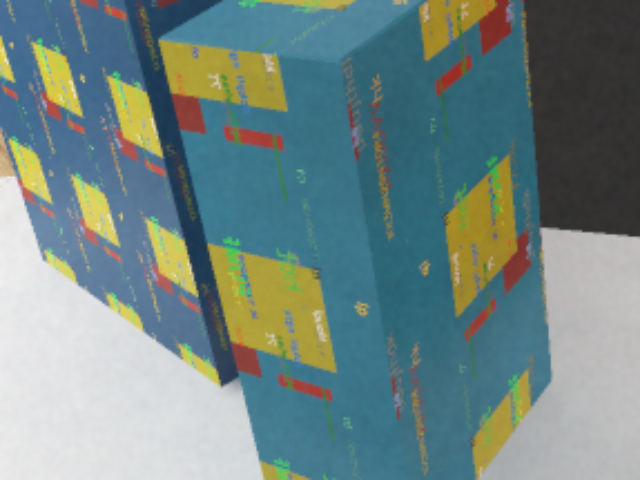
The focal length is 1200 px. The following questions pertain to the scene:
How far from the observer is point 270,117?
326mm

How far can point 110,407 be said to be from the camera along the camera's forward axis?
0.487m

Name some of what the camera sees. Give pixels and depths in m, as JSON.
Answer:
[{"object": "box", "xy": [373, 217], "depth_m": 0.328}]

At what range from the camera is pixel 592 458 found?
0.417 metres

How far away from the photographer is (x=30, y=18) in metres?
0.474

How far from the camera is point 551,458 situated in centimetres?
42.0

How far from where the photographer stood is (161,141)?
1.408ft
